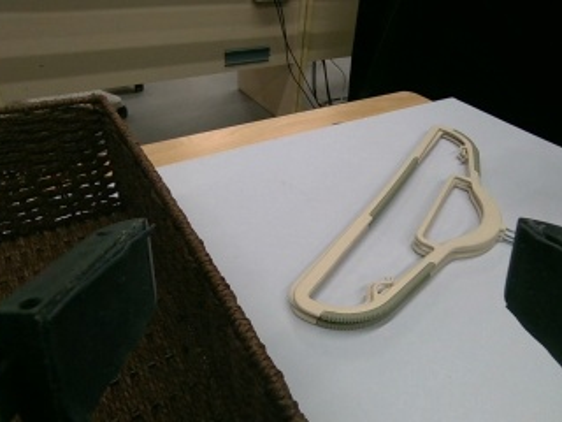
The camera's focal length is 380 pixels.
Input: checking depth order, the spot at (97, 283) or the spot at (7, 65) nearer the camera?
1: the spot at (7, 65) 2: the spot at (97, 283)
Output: 2
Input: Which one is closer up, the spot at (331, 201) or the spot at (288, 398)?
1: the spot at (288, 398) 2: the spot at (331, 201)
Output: 1
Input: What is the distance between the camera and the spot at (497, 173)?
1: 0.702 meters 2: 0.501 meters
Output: 2
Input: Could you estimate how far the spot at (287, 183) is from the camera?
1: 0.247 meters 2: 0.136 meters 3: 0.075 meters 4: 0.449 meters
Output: 4
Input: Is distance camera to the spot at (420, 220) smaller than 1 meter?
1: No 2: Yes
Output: 2
